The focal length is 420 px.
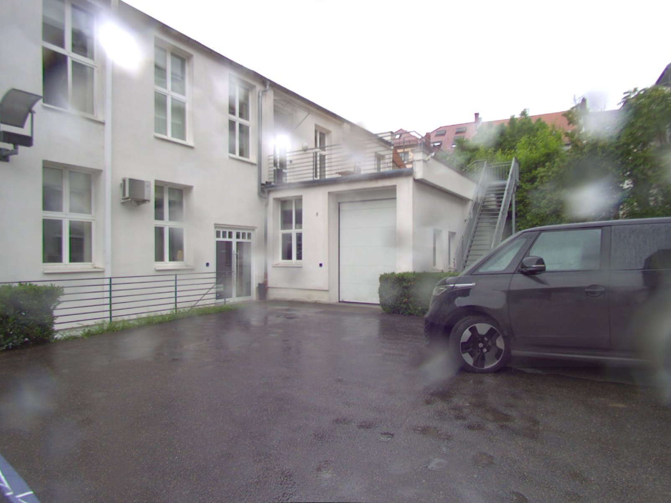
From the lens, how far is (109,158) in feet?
33.4

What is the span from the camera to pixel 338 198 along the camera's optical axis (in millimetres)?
14349

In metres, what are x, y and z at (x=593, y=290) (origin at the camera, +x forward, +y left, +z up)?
(4.87, -2.93, -0.43)

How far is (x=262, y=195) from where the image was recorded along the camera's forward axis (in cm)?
1506

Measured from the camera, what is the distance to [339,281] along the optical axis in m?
14.4

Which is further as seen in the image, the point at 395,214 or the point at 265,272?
the point at 265,272

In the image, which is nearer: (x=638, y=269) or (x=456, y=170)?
(x=638, y=269)

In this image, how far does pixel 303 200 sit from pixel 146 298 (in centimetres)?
591

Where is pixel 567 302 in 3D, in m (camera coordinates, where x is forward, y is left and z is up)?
(4.96, -2.70, -0.58)

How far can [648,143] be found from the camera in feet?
51.4

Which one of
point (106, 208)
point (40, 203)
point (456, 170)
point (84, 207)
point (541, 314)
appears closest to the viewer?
point (541, 314)

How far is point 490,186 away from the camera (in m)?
19.0

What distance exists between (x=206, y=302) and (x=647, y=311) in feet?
36.3

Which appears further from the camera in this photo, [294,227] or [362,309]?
[294,227]

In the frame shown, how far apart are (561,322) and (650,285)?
0.95 meters

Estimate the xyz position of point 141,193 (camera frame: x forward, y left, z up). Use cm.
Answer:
(1062, 500, 146)

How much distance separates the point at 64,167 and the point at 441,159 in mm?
10662

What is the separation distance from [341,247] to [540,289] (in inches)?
377

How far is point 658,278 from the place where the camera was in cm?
472

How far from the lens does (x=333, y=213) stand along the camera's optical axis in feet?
46.2

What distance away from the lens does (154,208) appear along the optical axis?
37.2 ft

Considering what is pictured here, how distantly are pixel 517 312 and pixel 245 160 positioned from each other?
37.8 feet

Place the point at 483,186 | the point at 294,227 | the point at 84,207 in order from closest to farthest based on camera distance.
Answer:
the point at 84,207
the point at 294,227
the point at 483,186
